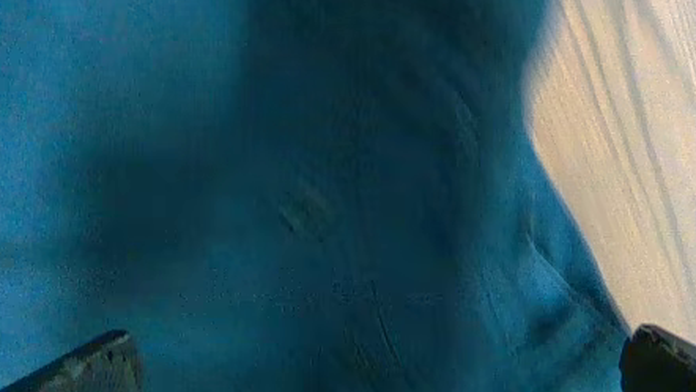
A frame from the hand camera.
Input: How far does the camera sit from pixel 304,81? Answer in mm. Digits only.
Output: 212
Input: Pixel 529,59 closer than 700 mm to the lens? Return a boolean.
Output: true
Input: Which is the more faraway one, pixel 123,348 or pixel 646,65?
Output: pixel 646,65
